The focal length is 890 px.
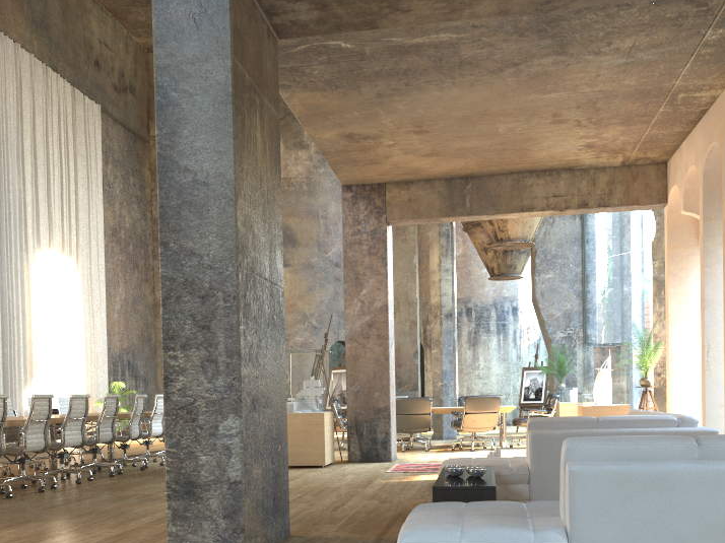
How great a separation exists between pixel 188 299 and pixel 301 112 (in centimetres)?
503

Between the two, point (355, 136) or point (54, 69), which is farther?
point (54, 69)

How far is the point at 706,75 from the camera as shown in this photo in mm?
9023

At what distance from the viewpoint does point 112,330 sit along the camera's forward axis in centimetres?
2389

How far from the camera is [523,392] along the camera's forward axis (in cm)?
2134

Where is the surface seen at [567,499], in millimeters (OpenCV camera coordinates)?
(828, 916, 3554)

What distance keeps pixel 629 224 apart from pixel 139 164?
14965 mm

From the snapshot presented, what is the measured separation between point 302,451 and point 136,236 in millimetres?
16199

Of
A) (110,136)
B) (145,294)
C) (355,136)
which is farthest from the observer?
(145,294)

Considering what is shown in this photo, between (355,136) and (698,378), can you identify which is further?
(698,378)

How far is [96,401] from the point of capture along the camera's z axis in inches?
848

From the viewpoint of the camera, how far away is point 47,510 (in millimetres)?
7333

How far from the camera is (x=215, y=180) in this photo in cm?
491

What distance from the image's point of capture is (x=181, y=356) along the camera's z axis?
481cm

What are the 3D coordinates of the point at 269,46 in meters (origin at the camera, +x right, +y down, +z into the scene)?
(-0.59, -1.39, 5.90)

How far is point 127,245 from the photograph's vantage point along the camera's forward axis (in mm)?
25443

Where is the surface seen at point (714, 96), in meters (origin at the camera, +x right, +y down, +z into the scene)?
(3.53, -1.71, 9.66)

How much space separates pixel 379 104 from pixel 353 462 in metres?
5.14

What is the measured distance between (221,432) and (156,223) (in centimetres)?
2366

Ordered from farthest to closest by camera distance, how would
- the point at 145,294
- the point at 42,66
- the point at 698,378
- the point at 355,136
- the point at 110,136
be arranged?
the point at 145,294 → the point at 110,136 → the point at 42,66 → the point at 698,378 → the point at 355,136

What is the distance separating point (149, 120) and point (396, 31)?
21598 millimetres

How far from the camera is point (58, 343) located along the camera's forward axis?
66.9 feet

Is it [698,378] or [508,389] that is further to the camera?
[508,389]
